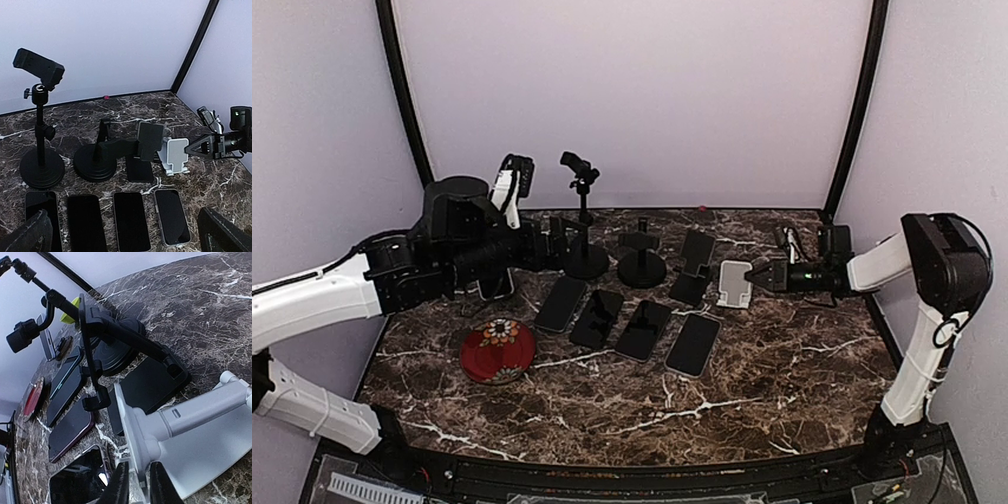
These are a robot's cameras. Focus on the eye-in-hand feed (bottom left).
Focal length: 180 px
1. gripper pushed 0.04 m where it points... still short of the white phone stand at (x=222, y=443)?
No
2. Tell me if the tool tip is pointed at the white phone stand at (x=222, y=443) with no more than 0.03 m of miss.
No
